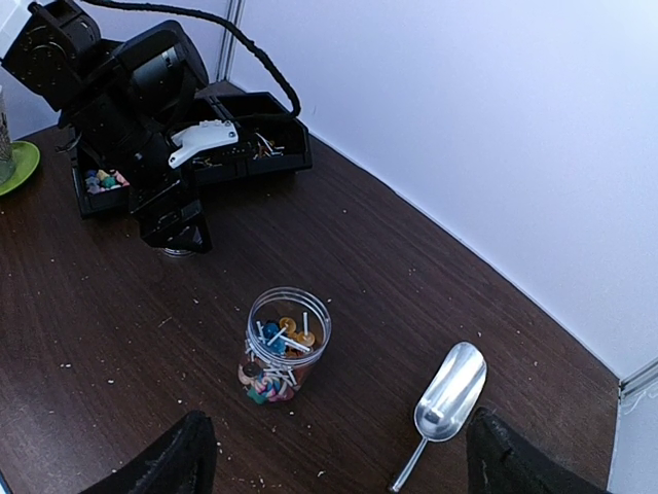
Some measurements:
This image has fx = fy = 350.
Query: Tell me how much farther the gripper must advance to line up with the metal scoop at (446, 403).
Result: ~16.8 centimeters
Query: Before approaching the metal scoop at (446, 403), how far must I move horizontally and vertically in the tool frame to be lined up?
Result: Right 11.4 centimeters, then down 19.3 centimeters
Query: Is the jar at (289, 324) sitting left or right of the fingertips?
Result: Left
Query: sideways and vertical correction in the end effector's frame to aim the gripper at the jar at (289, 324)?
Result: Left 4.0 centimeters, then down 9.2 centimeters
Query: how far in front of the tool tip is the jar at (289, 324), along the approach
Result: ~17.6 centimeters
